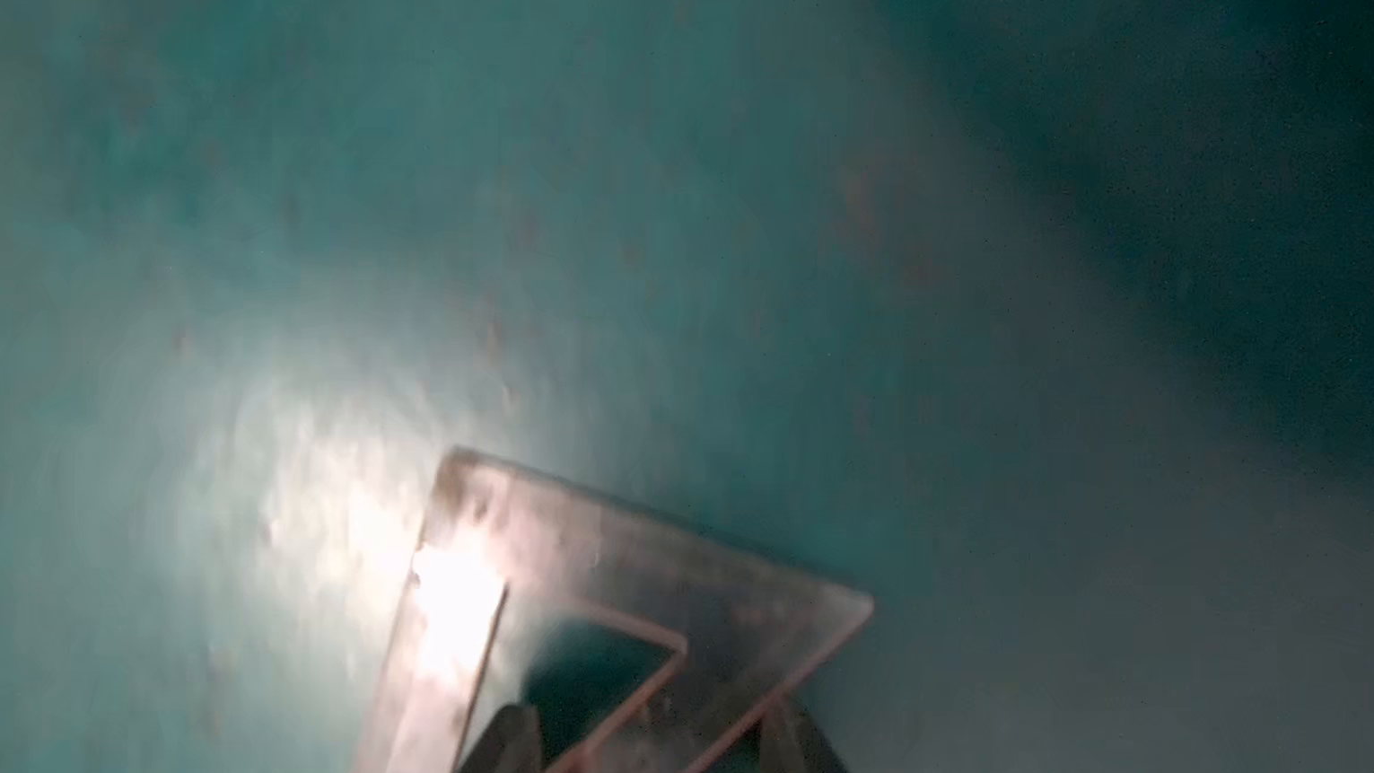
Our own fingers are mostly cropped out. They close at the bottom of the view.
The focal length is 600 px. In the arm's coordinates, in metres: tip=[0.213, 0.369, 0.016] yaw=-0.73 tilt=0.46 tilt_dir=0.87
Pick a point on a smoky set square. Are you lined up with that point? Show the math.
Smoky set square: at (640, 569)
Where the gripper would land: (634, 728)
Error right in the image ≈ 0.001 m
Error up in the image ≈ 0.025 m
Image right, in the arm's axes = (cos(yaw), sin(yaw)) = (cos(-0.73), sin(-0.73)) = (0.745, -0.667)
Image up, in the arm's axes = (-sin(yaw), cos(yaw)) = (0.667, 0.745)
Move = error right × image right + error up × image up = 0.001 × (0.745, -0.667) + 0.025 × (0.667, 0.745) = (0.017, 0.018) m
Goal = tip + move = (0.213, 0.369) + (0.017, 0.018) = (0.230, 0.387) m
Distance to move = √(0.017² + 0.018²) = 0.025 m
Lined up (within 0.02 m)? 0.025 ≥ 0.02, so no
